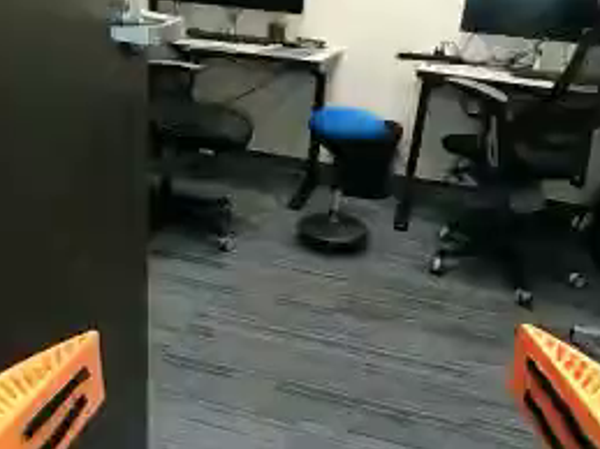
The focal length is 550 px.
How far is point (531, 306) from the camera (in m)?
2.12
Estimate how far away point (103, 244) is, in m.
0.58
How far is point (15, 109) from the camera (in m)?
0.37
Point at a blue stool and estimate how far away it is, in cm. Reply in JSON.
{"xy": [369, 181], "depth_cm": 303.1}
